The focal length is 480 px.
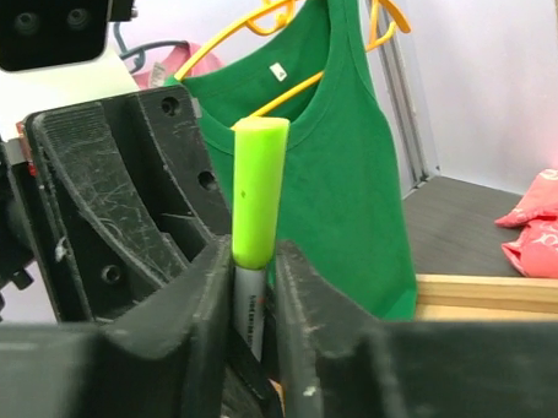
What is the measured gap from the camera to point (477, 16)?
2.580 feet

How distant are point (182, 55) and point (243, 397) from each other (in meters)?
0.614

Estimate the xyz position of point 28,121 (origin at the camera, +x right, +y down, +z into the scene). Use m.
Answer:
(-0.085, -0.029, 0.158)

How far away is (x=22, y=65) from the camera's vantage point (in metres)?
0.172

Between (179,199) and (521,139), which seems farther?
(521,139)

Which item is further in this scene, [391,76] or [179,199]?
[391,76]

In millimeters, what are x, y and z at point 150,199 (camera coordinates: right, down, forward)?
(-49, -4, 183)

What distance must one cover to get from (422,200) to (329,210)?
48.7cm

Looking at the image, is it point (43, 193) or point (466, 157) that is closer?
point (43, 193)

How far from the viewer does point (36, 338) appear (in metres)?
0.033

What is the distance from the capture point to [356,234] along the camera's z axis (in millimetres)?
591

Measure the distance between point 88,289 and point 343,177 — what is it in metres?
0.418

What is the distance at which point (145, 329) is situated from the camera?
7.8 centimetres

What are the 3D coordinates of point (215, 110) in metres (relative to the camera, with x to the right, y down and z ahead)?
(-0.061, -0.094, 0.454)

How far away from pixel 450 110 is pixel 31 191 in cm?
89.4

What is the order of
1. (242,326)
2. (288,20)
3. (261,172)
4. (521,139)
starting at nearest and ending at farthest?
(261,172)
(242,326)
(288,20)
(521,139)

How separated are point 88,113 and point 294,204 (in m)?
0.369

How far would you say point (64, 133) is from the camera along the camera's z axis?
15.6cm

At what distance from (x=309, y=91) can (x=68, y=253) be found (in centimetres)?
39.2

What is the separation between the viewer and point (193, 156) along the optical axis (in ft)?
0.585

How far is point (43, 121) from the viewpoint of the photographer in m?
0.153

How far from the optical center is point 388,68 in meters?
0.970

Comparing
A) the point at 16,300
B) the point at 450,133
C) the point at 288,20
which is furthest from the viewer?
the point at 450,133
